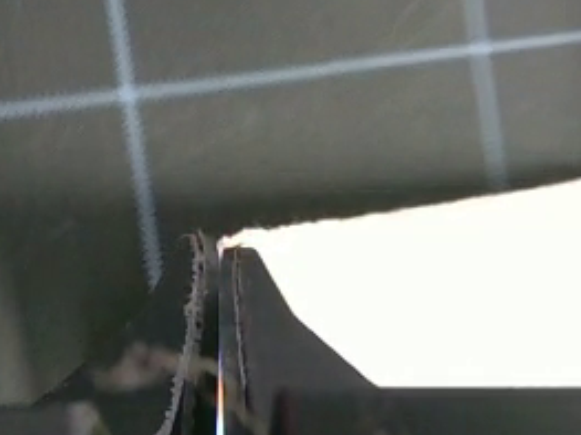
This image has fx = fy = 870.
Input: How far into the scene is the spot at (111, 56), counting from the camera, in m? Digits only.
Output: 0.190
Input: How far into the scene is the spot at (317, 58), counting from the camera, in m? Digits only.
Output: 0.219
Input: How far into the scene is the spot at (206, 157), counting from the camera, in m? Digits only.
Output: 0.204
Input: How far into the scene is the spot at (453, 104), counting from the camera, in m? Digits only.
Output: 0.244
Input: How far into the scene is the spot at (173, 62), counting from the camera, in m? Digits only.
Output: 0.198
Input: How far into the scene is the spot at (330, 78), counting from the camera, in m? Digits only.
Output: 0.222
